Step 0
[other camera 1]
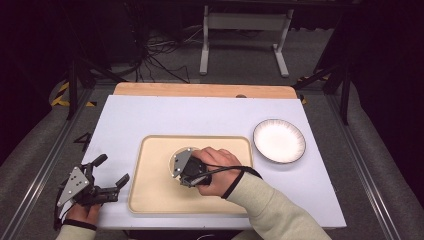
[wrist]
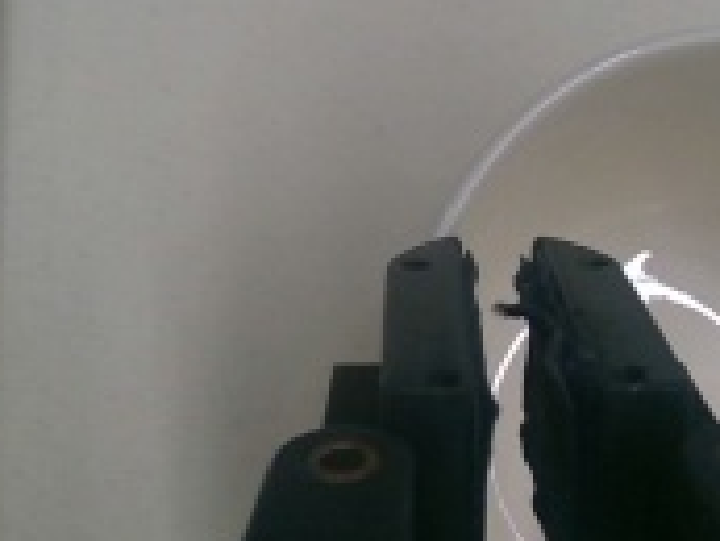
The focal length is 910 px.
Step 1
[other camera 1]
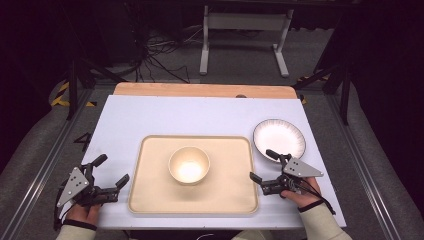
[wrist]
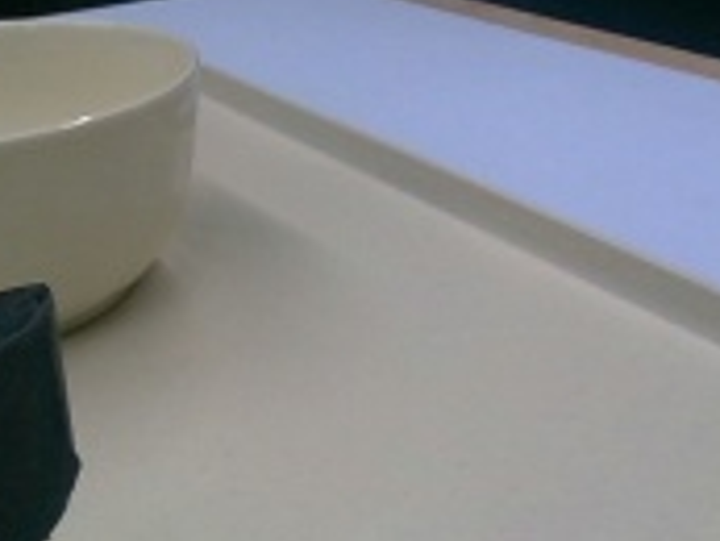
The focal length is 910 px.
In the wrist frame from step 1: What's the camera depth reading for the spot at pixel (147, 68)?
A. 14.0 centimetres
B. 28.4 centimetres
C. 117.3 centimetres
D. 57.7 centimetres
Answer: B
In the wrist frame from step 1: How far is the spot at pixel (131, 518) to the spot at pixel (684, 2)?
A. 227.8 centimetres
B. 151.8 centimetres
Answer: B
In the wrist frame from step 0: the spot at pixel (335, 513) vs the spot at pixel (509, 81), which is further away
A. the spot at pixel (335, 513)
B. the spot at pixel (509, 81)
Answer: B
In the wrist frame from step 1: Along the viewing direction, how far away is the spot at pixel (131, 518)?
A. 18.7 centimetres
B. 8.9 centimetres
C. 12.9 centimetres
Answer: A
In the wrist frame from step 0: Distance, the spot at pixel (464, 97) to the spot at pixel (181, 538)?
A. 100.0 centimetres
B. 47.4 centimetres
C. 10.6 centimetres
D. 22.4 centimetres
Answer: C
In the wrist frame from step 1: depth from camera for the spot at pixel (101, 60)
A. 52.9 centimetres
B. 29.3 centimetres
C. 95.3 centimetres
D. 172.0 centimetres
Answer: B
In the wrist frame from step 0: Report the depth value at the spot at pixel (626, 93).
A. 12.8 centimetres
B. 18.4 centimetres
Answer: A
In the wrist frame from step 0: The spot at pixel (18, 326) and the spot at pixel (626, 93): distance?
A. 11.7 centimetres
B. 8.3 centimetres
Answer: A
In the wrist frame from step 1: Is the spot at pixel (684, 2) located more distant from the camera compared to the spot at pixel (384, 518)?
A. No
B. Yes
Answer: B
